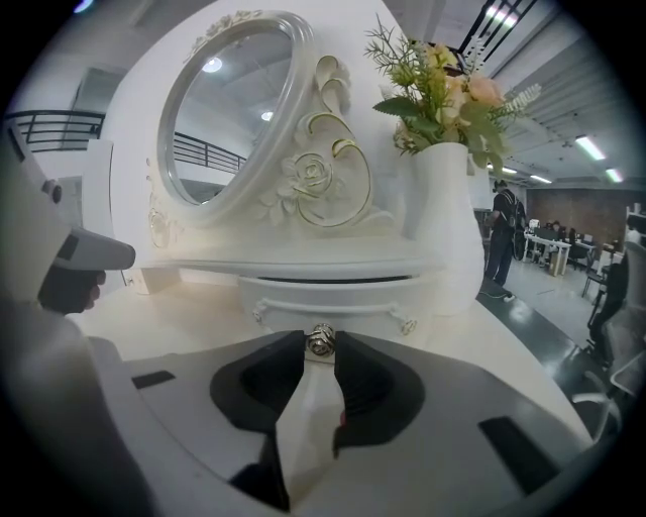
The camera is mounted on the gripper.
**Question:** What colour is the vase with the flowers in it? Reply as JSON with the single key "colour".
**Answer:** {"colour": "white"}

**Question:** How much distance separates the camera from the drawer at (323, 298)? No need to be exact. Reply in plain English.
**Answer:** The drawer at (323, 298) appears at a camera distance of 111 millimetres.

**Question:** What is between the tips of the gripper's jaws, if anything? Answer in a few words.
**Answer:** A drawer knob

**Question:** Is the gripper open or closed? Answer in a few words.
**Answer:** Slightly open

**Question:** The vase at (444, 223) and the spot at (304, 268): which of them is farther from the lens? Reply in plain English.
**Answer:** Between the vase at (444, 223) and the spot at (304, 268), the greater distance from the camera belongs to the vase.

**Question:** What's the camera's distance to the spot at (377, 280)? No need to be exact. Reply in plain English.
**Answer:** In this image, the depth of the spot at (377, 280) is roughly 103 millimetres.

